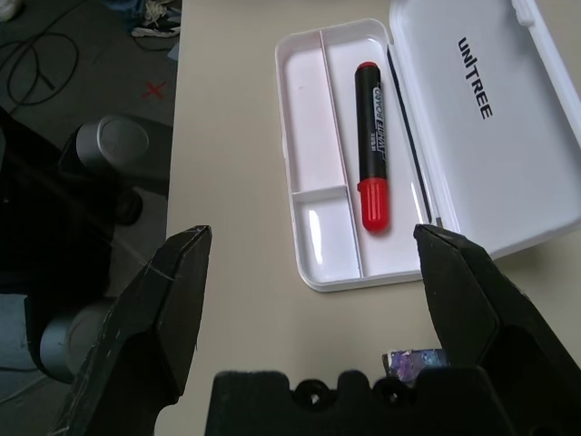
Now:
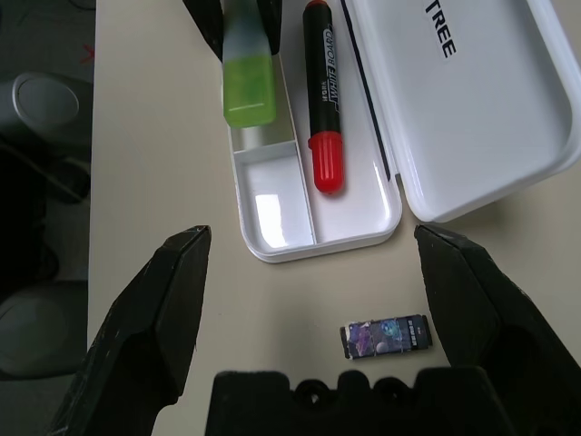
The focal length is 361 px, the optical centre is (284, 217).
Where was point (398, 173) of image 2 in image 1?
[438, 217]
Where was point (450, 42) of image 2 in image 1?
[487, 106]
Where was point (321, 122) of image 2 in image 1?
[369, 169]
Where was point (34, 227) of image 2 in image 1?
[104, 248]
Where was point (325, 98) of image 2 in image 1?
[373, 148]
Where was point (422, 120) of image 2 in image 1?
[462, 171]
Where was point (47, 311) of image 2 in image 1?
hidden
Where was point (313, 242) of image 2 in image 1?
[360, 276]
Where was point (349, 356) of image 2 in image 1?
hidden
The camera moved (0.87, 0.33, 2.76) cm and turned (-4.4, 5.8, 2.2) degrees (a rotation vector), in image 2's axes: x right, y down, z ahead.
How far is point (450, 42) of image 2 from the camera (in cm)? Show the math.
In image 1: (487, 106)
Lens distortion: small
Corrected for the turn = (487, 106) rotated by (4.4, -5.8, -2.2) degrees = (441, 74)
Shift in y = 74 - 42 = 32 px
Pixels from centre = 74 - 217 = -143 px
Depth = (focal length * move down - pixels from centre * move ahead) / shift = (361 * 0.33 - (-143) * 2.76) / 32 = (119.13 - (-394.68)) / 32 = 513.81 / 32 = 16.1 cm
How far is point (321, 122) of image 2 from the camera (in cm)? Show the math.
In image 1: (369, 169)
Lens distortion: small
Corrected for the turn = (369, 169) rotated by (4.4, -5.8, -2.2) degrees = (330, 139)
Shift in y = 139 - 122 = 17 px
Pixels from centre = 139 - 217 = -78 px
Depth = (focal length * move down - pixels from centre * move ahead) / shift = (361 * 0.33 - (-78) * 2.76) / 17 = (119.13 - (-215.28)) / 17 = 334.41 / 17 = 19.7 cm
